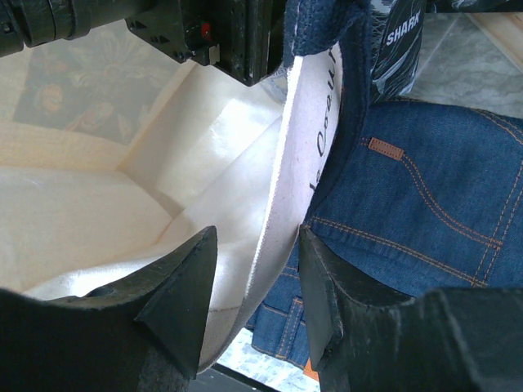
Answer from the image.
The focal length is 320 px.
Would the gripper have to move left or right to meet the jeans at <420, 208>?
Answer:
Right
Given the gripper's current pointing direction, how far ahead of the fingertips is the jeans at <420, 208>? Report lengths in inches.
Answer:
Approx. 3.2 inches
